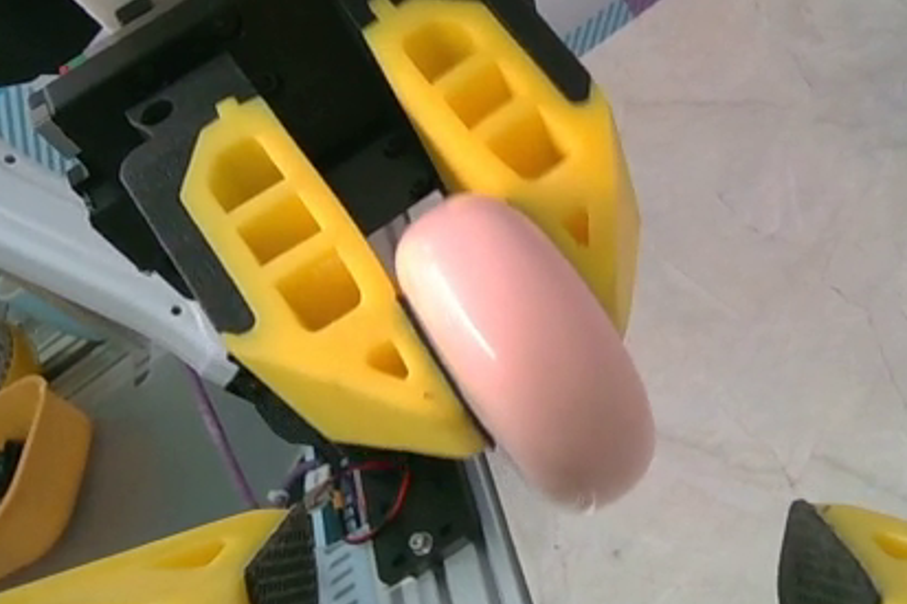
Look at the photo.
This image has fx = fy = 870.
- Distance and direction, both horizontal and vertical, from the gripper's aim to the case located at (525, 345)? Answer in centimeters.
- Left 0.2 centimeters; up 1.2 centimeters
